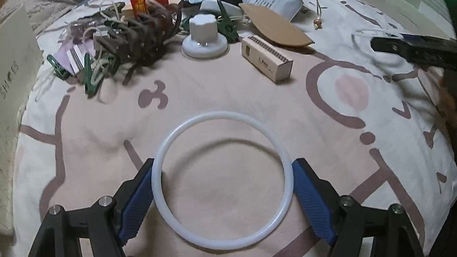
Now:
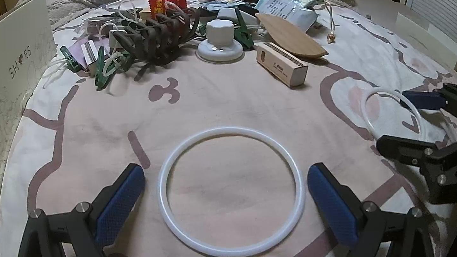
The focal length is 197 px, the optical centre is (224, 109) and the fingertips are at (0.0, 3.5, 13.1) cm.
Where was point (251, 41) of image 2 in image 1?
[236, 33]
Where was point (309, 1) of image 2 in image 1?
out of view
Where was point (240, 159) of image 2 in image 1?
[229, 160]
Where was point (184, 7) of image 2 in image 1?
[165, 3]
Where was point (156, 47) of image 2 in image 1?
[141, 47]
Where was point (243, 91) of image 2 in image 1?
[229, 91]
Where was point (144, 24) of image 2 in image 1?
[127, 26]
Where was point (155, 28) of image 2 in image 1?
[137, 30]
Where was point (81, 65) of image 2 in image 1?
[69, 72]
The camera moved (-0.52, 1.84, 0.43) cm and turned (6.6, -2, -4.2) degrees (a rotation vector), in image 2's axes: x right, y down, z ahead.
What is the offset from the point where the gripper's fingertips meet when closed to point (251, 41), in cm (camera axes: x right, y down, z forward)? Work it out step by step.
In image 1: (236, 33)
Lens distortion: small
With the camera's turn undone = (236, 33) rotated by (-6.6, 2, 4.2) degrees = (247, 59)
Parallax in y = 59 - 41 = 18 px
Pixels from centre = 59 - 109 = -50 px
Depth = (focal length * move down - pixels from centre * move ahead) / parallax = (197 * 1.84 - (-50) * 0.43) / 18 = (362.48 - (-21.5)) / 18 = 383.98 / 18 = 21.3 cm
Right of the camera: about 3.2 cm
Down from the camera: about -7.8 cm
From the fingertips = (right, down, depth) - fingertips = (3.2, -7.8, 21.3) - (0.0, 3.5, 13.1) = (3.2, -11.3, 8.2) cm
Would the fingertips close on that exact spot? no
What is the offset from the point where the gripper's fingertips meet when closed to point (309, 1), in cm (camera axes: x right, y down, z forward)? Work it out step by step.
In image 1: out of view, so can't triangulate
Depth: about 22.3 cm
Right of the camera: about 11.9 cm
Down from the camera: about -15.0 cm
From the fingertips = (right, down, depth) - fingertips = (11.9, -15.0, 22.3) - (0.0, 3.5, 13.1) = (11.9, -18.5, 9.2) cm
Would the fingertips close on that exact spot? no
